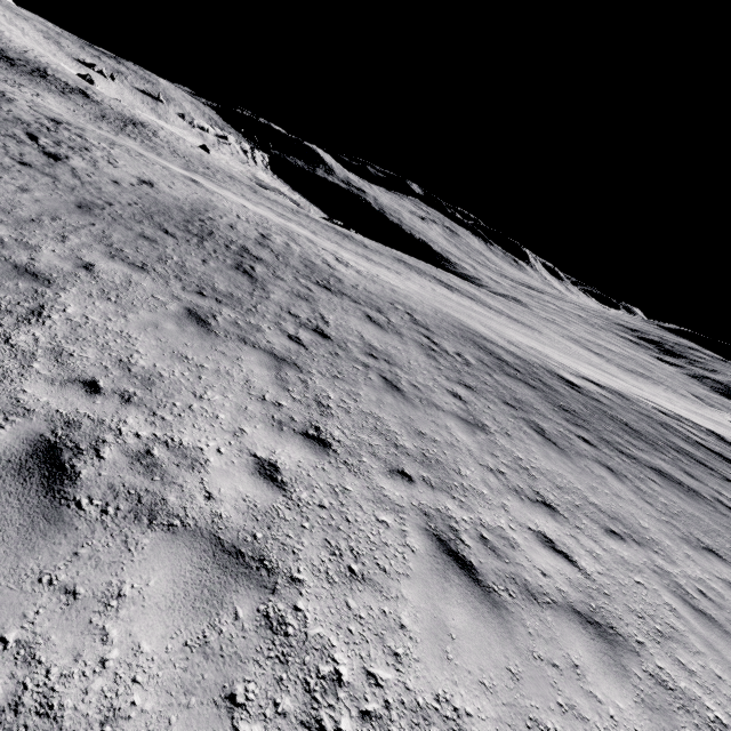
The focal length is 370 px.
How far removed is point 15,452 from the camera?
314 cm

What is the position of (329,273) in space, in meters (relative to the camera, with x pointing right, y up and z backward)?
(-1.45, 3.70, -14.70)

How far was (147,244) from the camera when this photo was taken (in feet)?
29.7

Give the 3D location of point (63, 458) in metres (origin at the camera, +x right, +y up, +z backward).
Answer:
(-2.71, -0.83, -3.28)

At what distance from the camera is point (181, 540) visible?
3.04m

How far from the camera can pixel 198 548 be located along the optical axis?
3045 mm

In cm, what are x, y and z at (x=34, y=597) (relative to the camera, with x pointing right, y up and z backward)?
(-210, -148, -233)

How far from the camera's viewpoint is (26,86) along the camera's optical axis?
45375 millimetres

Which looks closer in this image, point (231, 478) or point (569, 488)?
point (231, 478)

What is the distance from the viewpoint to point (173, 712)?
2119 mm

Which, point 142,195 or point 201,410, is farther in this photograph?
point 142,195

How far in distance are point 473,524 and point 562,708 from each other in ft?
6.49

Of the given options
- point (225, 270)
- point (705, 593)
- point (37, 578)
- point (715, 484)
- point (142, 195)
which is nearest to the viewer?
point (37, 578)

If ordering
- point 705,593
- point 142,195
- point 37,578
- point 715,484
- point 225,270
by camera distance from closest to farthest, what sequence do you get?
point 37,578 < point 705,593 < point 225,270 < point 715,484 < point 142,195

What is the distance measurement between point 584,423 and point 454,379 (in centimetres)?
478

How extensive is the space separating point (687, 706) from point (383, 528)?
344 cm

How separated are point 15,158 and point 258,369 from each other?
1087 centimetres

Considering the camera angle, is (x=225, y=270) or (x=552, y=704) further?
(x=225, y=270)

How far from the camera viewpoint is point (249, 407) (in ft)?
16.9

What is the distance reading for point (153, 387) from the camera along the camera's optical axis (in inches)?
184

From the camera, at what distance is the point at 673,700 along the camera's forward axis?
366 centimetres

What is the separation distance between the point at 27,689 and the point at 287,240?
56.3ft

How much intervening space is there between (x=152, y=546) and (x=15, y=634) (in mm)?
856
